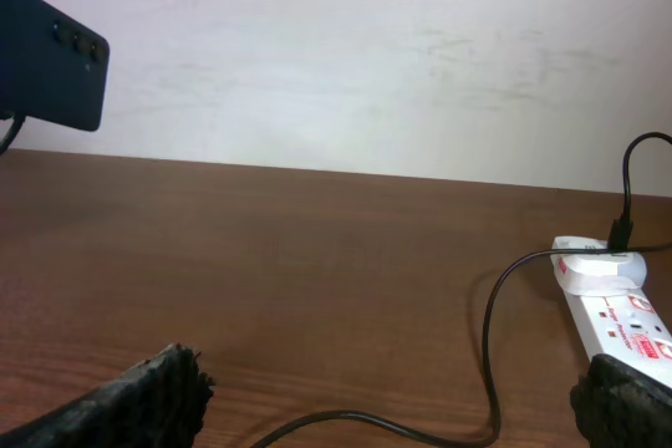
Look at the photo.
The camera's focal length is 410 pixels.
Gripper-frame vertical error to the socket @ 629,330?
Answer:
5.3 in down
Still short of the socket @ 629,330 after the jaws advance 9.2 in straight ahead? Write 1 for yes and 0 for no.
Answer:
0
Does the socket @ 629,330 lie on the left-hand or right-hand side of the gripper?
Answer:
Right
